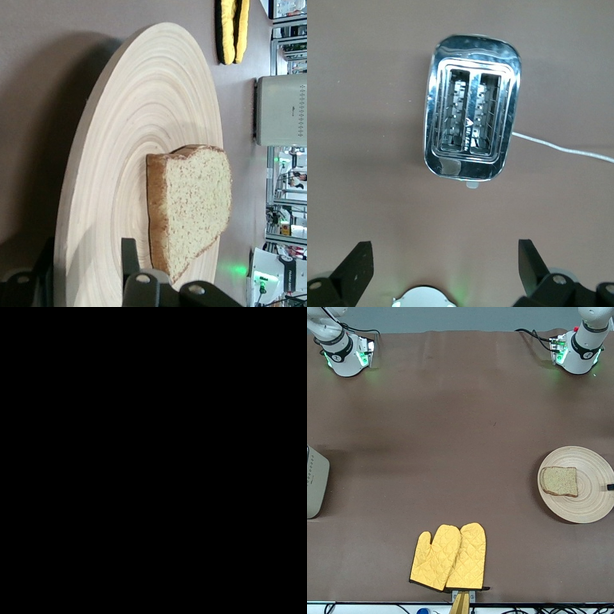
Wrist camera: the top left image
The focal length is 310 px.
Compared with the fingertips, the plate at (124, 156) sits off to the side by 0.02 meters right.
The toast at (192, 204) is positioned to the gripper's right.
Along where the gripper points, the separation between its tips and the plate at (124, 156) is 0.07 meters.
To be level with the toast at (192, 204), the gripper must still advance 0.14 meters.
